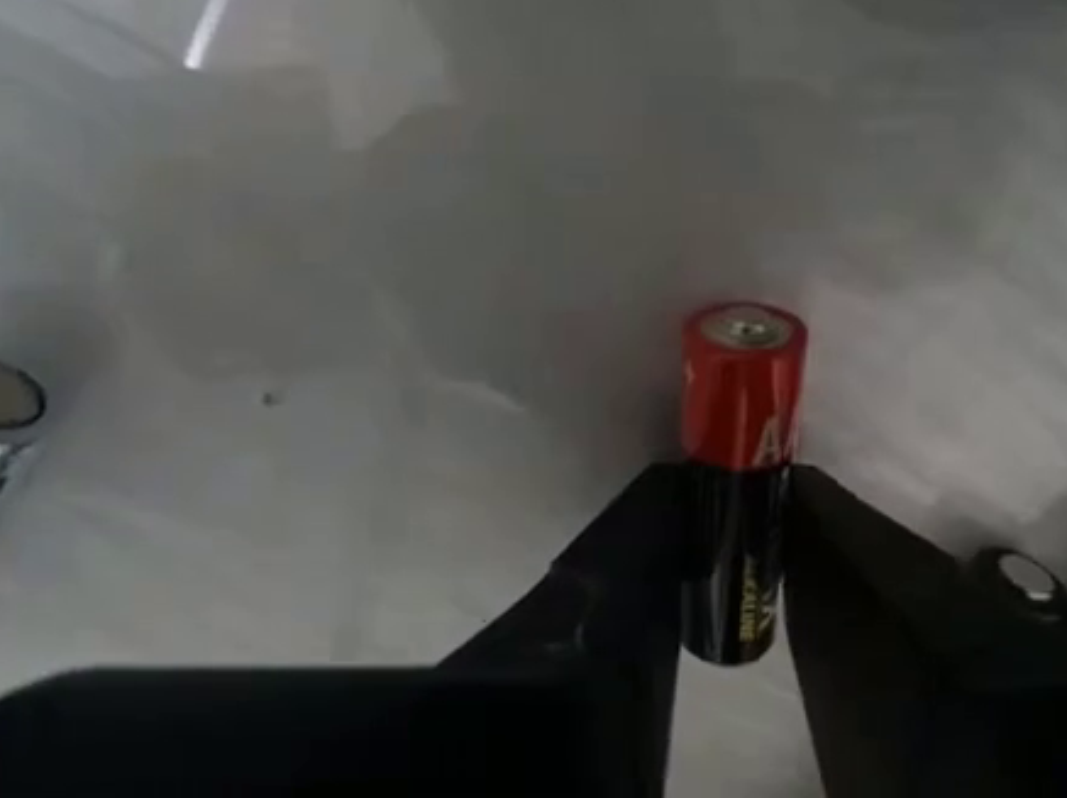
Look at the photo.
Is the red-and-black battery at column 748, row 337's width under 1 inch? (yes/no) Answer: Yes.
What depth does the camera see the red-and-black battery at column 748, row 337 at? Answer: 3.6 inches.
